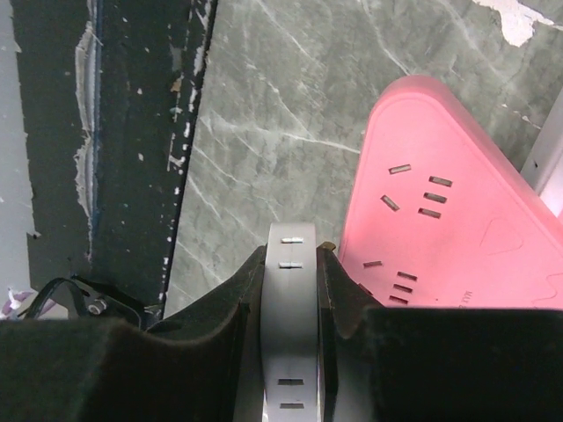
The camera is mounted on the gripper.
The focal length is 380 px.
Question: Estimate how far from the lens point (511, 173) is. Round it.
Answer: 0.12 m.

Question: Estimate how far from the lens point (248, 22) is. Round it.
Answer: 0.18 m.

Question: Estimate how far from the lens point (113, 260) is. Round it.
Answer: 0.30 m.

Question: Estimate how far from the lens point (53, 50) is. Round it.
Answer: 0.23 m.

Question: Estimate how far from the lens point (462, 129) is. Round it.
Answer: 0.12 m.

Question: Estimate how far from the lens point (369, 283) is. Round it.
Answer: 0.15 m.

